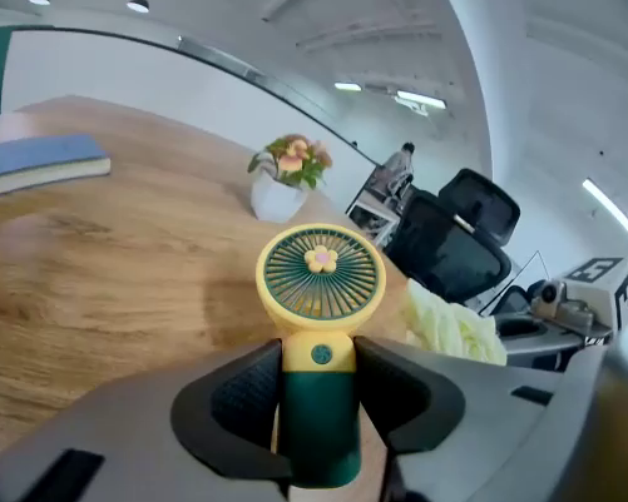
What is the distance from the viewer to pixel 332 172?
0.97 metres

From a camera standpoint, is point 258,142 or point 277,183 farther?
point 258,142

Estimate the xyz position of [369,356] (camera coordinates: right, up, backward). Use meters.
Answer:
(0.026, -0.050, -0.081)

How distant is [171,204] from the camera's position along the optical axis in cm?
20.2

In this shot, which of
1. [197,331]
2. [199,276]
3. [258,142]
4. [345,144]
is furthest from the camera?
[345,144]

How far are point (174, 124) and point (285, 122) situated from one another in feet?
1.36

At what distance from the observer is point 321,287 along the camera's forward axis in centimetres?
10.4

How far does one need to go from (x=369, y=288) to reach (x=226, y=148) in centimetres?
61.9

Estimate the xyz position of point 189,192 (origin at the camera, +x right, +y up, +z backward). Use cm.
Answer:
(-18.3, 8.7, -24.5)

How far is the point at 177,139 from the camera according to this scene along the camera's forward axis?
1.218ft

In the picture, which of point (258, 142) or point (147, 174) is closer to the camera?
point (147, 174)

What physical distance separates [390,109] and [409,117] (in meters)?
0.54

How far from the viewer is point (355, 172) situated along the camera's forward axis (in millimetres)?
1034

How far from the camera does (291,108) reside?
65.3 centimetres

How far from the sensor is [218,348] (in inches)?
4.75

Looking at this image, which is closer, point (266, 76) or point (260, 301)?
point (260, 301)

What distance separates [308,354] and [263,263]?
5.6 centimetres

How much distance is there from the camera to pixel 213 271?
0.17m

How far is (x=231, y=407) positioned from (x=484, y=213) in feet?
2.81

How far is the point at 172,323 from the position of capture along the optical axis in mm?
113

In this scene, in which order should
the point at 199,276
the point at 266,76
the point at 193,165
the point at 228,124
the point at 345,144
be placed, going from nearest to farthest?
1. the point at 199,276
2. the point at 193,165
3. the point at 228,124
4. the point at 345,144
5. the point at 266,76

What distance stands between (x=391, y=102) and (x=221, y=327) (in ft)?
18.50

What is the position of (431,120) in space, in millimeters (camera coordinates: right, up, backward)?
(2668, 2958, -3380)
